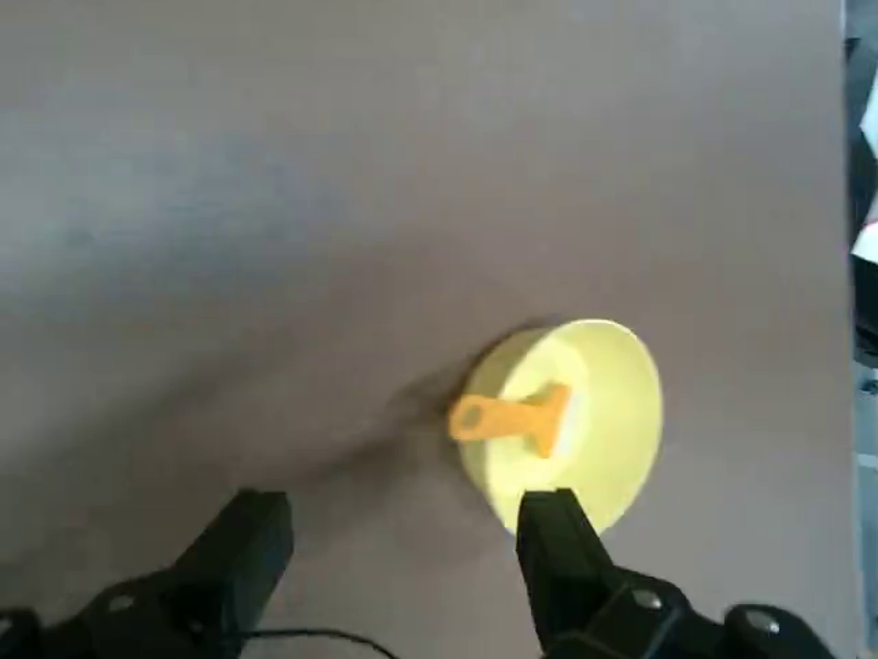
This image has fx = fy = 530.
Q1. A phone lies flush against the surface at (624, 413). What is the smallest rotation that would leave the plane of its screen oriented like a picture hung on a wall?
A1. 21°

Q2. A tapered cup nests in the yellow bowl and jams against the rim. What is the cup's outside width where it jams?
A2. 4 inches

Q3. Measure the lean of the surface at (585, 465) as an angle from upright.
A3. 23°

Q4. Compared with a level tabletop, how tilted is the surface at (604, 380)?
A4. 69°

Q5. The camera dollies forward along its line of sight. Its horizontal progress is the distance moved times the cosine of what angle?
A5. 59°

